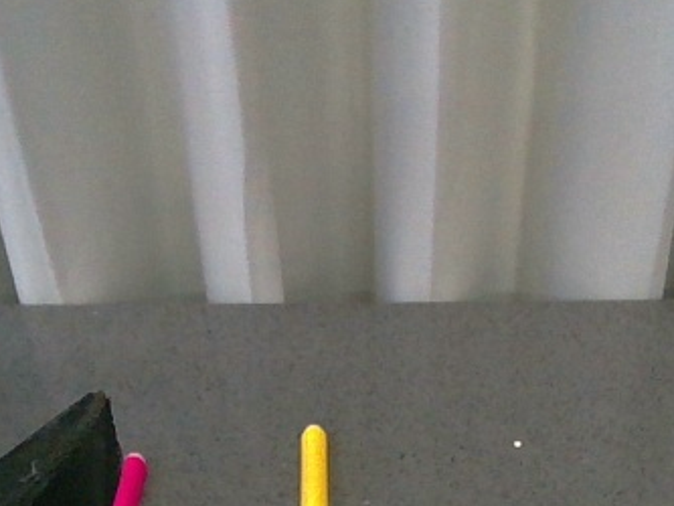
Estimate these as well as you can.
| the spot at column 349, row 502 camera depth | 0.465 m |
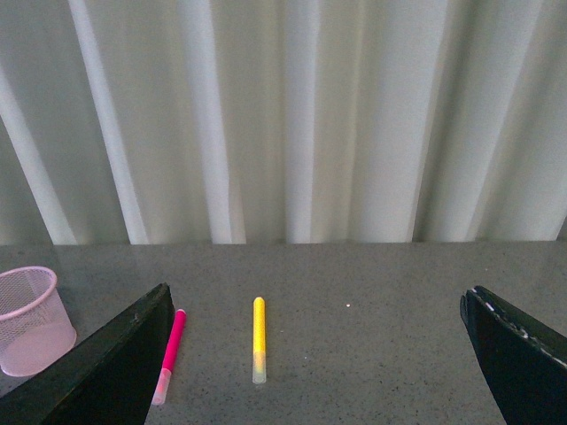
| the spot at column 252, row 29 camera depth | 0.513 m |
